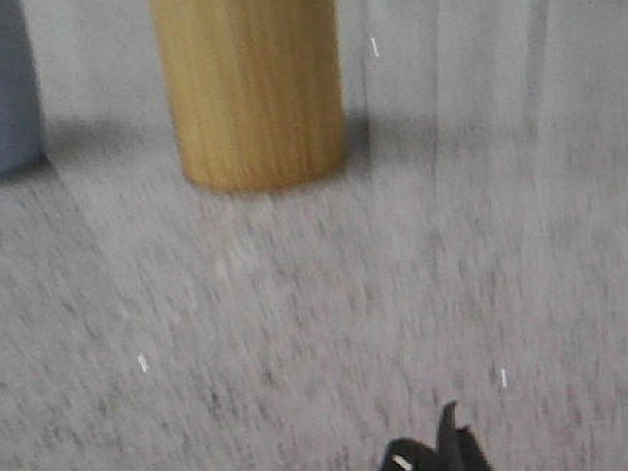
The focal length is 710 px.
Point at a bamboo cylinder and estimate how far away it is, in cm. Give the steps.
Position in the image: (246, 32)
Edge pixels: (166, 81), (338, 69)
Size in pixels = sqrt((338 - 166)^2 + (81 - 69)^2) = 172 px
True size: about 7.5 cm
Depth = focal length * true size / size in pixels = 710 * 7.5 / 172 = 31.0 cm
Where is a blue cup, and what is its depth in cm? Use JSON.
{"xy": [2, 129], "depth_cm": 33.9}
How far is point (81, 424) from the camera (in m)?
0.21
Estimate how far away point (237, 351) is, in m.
0.23
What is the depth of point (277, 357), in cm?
23.1
